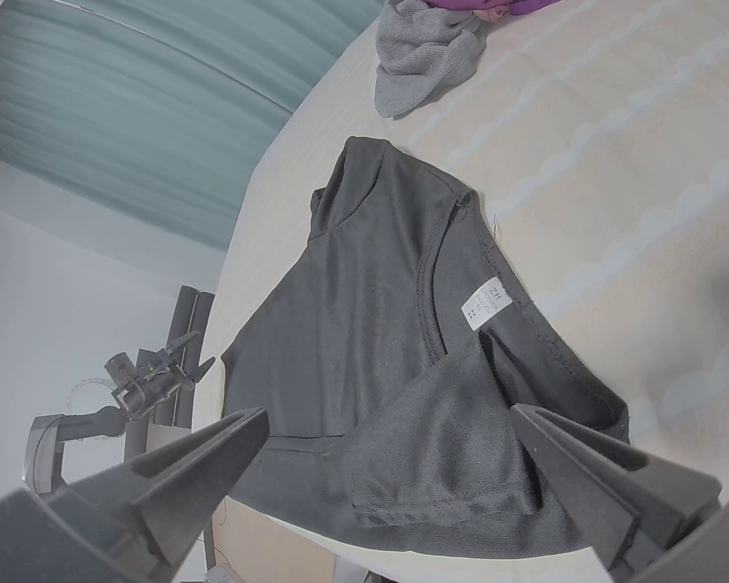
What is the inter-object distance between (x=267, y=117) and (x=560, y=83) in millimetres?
1717

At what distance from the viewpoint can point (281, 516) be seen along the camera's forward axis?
260 millimetres

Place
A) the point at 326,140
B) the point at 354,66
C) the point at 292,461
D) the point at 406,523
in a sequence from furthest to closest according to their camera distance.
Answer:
the point at 354,66, the point at 326,140, the point at 292,461, the point at 406,523

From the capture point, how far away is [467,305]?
169 millimetres

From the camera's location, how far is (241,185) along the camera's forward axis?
187.1cm

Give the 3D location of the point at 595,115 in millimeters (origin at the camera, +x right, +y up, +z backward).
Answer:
(159, 122, -121)

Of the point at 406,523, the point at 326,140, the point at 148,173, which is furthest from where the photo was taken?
the point at 148,173

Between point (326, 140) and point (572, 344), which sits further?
point (326, 140)

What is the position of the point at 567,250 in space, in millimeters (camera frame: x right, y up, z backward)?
(119, 23, -129)

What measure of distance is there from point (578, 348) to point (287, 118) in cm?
178.6

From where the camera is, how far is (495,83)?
0.200 meters

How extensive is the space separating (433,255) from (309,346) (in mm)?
182

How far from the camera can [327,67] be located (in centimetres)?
114.8

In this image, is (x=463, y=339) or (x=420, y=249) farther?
(x=420, y=249)

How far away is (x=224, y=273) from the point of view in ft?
3.318

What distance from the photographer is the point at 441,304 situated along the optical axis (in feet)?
0.612

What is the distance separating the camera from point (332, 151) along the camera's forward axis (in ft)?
1.555

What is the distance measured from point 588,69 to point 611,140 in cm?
8.5

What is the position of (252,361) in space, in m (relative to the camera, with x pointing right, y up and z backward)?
(-0.196, -0.123, -0.441)

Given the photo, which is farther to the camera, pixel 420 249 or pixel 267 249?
pixel 267 249

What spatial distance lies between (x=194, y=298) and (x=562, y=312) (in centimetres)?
260.3

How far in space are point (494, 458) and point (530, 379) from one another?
0.049m

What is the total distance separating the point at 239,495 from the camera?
361 mm
